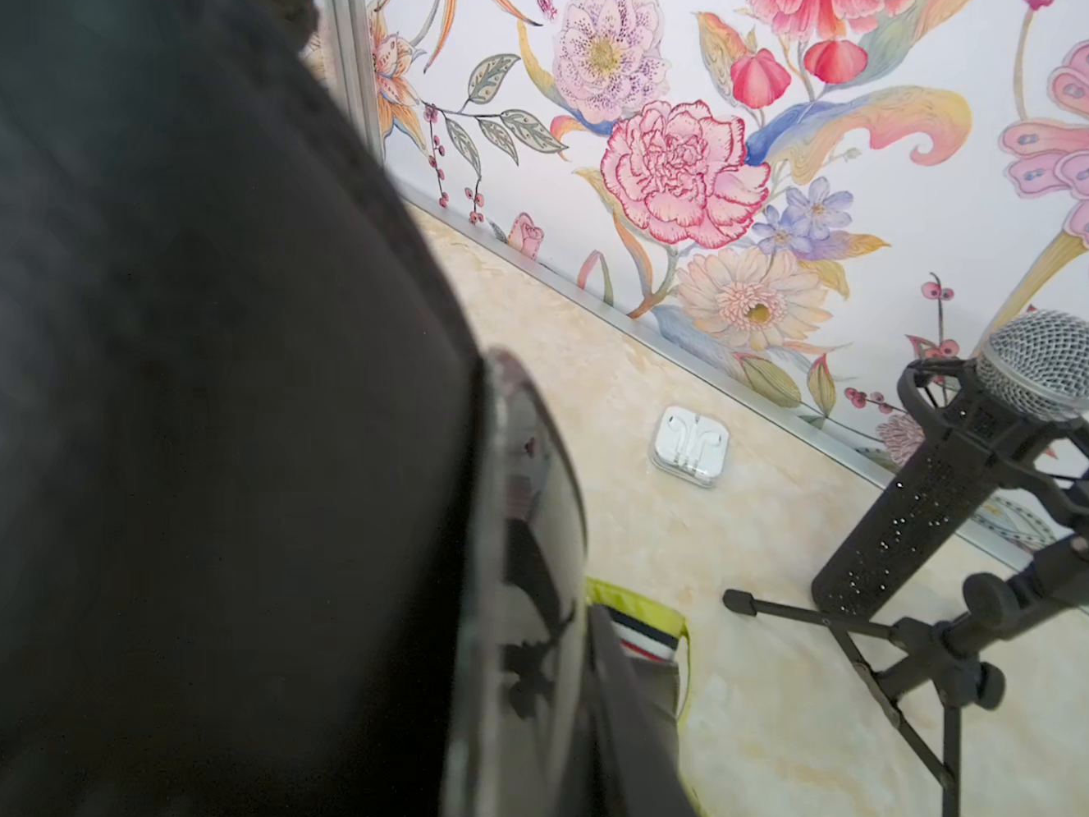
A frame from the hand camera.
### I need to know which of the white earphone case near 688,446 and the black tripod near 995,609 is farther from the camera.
The white earphone case sits farther back.

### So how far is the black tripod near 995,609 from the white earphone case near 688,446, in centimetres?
That's roughly 23 cm.

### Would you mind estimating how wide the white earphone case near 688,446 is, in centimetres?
I'd estimate 6 cm.

